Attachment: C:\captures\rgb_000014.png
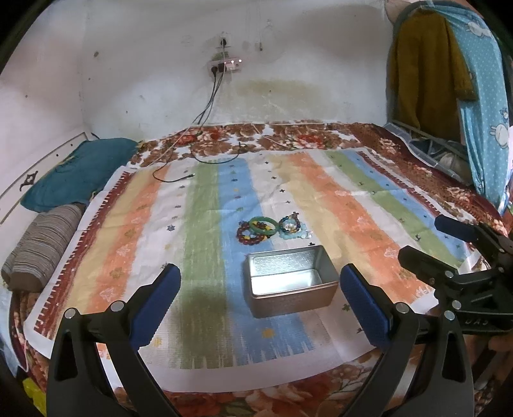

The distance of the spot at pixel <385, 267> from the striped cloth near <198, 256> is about 41.2 cm.
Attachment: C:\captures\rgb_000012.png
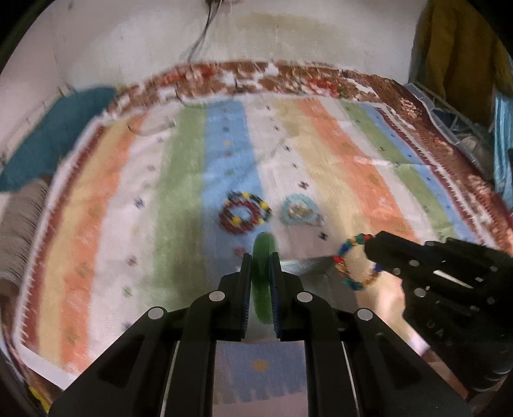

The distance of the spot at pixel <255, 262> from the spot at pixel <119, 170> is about 46.8 cm.
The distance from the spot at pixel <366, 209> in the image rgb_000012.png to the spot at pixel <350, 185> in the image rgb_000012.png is 6.7 cm.
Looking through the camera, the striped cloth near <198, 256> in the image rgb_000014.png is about 40.3 cm away.
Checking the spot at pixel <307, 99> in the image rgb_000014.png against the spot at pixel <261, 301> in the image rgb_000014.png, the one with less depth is the spot at pixel <261, 301> in the image rgb_000014.png.
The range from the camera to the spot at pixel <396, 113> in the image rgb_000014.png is 102.4 cm.
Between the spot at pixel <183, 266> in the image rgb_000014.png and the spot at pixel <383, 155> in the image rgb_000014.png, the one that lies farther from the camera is the spot at pixel <383, 155> in the image rgb_000014.png.
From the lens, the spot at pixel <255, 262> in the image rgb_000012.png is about 11.6 cm away.
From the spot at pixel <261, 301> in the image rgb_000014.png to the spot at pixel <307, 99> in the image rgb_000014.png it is 115.3 cm.
